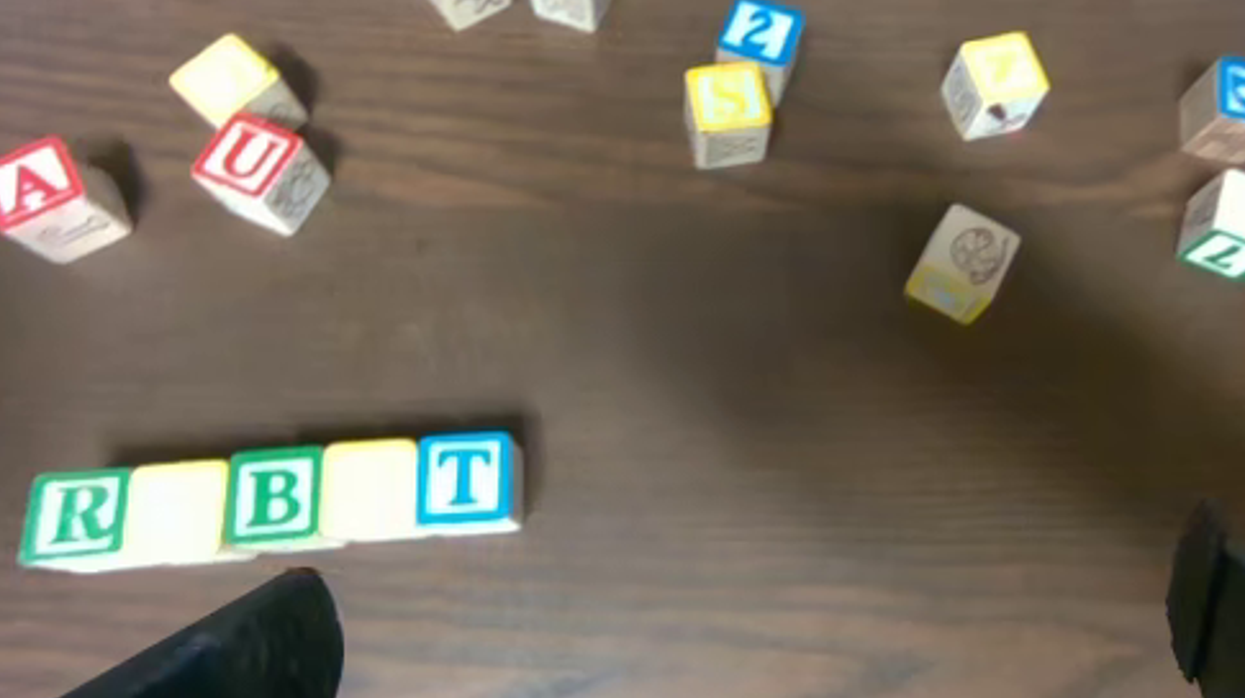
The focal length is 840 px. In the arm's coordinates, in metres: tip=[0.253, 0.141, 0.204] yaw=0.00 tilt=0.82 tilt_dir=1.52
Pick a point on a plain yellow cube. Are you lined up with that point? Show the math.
Plain yellow cube: at (370, 468)
Going straight down, the gripper lands at: (711, 663)
Error right in the image ≈ -0.115 m
Error up in the image ≈ 0.058 m
Image right, in the arm's axes = (cos(yaw), sin(yaw)) = (cos(0.00), sin(0.00)) = (1.000, 0.000)
Image up, in the arm's axes = (-sin(yaw), cos(yaw)) = (0.000, 1.000)
Move = error right × image right + error up × image up = -0.115 × (1.000, 0.000) + 0.058 × (0.000, 1.000) = (-0.115, 0.058) m
Goal = tip + move = (0.253, 0.141) + (-0.115, 0.058) = (0.138, 0.199) m
Distance to move = √((-0.115)² + 0.058²) = 0.129 m
Lined up (within 0.02 m)? 0.129 ≥ 0.02, so no
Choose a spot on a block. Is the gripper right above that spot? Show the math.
Block: at (50, 196)
Going straight down, the gripper lands at: (711, 663)
Error right in the image ≈ -0.242 m
Error up in the image ≈ 0.151 m
Image right, in the arm's axes = (cos(yaw), sin(yaw)) = (cos(0.00), sin(0.00)) = (1.000, 0.000)
Image up, in the arm's axes = (-sin(yaw), cos(yaw)) = (0.000, 1.000)
Move = error right × image right + error up × image up = -0.242 × (1.000, 0.000) + 0.151 × (0.000, 1.000) = (-0.242, 0.151) m
Goal = tip + move = (0.253, 0.141) + (-0.242, 0.151) = (0.011, 0.292) m
Distance to move = √((-0.242)² + 0.151²) = 0.285 m
Lined up (within 0.02 m)? 0.285 ≥ 0.02, so no
